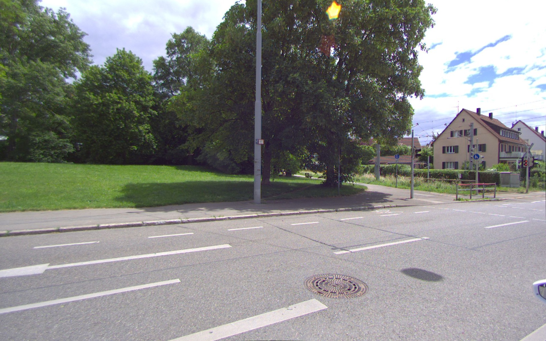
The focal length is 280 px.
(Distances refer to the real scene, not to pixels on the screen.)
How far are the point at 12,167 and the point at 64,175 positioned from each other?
6217mm

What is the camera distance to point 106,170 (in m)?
24.9

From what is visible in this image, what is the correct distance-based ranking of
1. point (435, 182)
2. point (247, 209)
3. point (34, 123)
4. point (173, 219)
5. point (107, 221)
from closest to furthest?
point (107, 221) < point (173, 219) < point (247, 209) < point (435, 182) < point (34, 123)

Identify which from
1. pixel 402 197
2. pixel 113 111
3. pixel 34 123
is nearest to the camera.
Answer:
pixel 402 197

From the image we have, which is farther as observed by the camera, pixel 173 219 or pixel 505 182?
pixel 505 182

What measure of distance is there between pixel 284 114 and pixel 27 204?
1171cm

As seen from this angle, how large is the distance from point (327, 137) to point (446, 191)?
11.1m

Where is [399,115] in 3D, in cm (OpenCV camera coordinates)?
(918, -407, 2064)

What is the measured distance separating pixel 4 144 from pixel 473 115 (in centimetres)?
7499

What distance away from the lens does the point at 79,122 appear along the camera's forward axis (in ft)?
108

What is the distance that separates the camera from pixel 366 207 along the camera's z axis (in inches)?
474

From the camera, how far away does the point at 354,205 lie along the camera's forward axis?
39.4ft

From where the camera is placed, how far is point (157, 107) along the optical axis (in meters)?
36.7

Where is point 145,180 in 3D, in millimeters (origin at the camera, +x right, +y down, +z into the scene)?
(-8539, 473, 18436)

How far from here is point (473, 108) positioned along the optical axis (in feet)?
176

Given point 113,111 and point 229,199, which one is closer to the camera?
point 229,199

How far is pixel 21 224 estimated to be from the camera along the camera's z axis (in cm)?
688

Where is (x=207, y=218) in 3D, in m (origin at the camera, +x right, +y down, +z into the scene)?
(-2.10, 1.38, 8.73)

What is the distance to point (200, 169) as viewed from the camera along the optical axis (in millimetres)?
32657

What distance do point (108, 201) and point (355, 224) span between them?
915 centimetres

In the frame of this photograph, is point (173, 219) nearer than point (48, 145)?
Yes

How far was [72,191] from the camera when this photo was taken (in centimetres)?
1225

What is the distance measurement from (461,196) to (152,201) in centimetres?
1719
